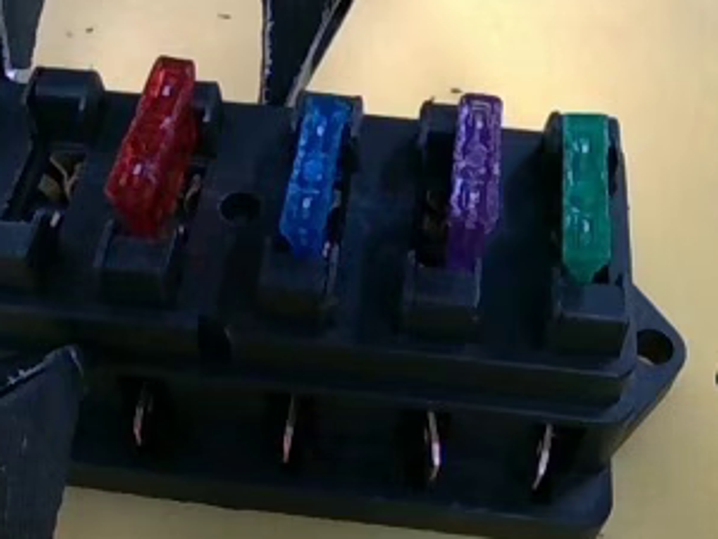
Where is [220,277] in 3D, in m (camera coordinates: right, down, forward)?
(-0.016, 0.001, 0.105)

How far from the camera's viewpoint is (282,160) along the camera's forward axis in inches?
4.46

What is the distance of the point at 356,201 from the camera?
0.367 feet

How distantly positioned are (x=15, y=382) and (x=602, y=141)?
0.222 ft

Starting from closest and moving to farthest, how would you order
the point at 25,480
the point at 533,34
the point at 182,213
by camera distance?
the point at 25,480 < the point at 182,213 < the point at 533,34

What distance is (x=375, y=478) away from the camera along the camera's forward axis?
0.379ft

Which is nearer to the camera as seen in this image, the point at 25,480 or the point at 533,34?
the point at 25,480

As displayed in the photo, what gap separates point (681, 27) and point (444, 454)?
111mm

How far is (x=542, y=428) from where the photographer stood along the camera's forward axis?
4.30 inches

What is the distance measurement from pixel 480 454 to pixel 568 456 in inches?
0.42

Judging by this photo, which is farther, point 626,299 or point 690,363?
point 690,363

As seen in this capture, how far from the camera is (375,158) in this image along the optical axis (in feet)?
0.377

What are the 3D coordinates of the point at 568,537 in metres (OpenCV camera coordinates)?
(0.026, 0.033, 0.116)

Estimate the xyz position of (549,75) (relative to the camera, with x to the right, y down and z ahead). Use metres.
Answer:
(0.034, -0.035, 0.173)

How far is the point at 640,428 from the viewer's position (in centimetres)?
13.2

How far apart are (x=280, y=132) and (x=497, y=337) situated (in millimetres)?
37

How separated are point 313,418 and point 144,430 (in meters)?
0.021

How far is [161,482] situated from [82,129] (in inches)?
1.78

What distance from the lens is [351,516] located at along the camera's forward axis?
118 millimetres

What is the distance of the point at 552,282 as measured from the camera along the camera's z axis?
0.345ft

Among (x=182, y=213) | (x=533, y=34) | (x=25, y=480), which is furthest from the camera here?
(x=533, y=34)

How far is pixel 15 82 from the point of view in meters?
0.119
